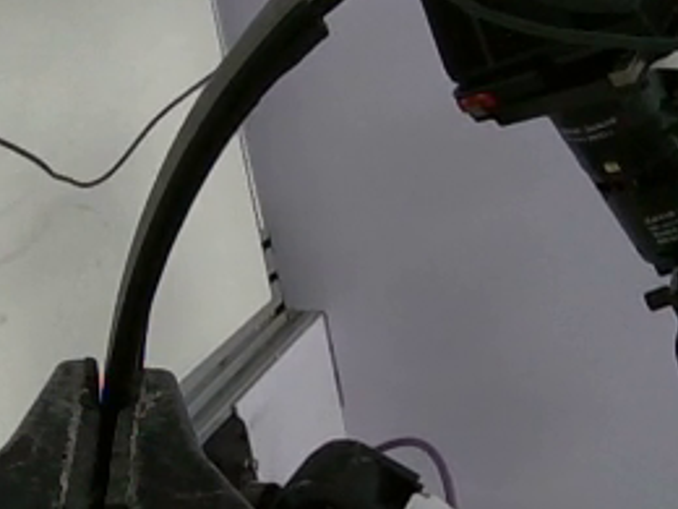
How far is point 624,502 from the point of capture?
90.0 cm

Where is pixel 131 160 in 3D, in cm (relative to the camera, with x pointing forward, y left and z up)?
(65.7, 13.5, 6.1)

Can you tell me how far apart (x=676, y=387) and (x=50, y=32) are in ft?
1.84

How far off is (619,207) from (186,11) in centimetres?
36.6

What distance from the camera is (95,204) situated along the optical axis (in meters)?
0.61

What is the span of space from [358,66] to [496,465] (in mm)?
365

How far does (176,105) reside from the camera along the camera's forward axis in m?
0.72

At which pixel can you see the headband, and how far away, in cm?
[196, 168], 12.0 cm

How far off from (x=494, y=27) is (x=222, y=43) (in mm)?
379

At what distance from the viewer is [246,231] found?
2.670ft

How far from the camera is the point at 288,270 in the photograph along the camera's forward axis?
91.7 cm

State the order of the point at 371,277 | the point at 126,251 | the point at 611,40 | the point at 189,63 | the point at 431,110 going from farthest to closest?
the point at 371,277
the point at 431,110
the point at 189,63
the point at 126,251
the point at 611,40

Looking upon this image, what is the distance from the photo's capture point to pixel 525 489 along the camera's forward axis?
3.030ft

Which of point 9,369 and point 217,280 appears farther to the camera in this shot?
point 217,280

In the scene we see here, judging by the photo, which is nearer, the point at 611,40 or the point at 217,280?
the point at 611,40

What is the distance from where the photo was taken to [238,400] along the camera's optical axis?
76.3cm

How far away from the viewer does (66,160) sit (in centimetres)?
58.8

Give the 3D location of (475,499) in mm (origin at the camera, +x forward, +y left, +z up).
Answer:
(940, -118, -218)
